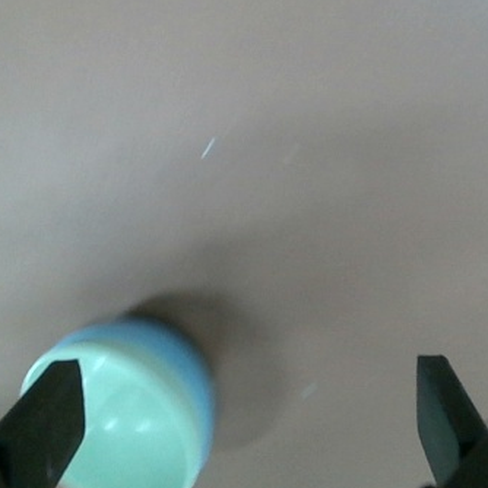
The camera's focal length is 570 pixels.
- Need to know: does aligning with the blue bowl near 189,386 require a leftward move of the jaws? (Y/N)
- Y
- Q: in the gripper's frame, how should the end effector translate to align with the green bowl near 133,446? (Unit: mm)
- left by 94 millimeters; down by 161 millimeters
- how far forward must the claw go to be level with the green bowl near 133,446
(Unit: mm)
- approximately 207 millimeters
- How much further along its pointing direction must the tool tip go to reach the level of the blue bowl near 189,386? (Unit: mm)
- approximately 204 millimeters
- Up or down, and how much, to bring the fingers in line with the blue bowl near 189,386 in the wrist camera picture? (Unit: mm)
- down by 116 millimeters
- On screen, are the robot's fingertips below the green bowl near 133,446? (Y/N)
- N
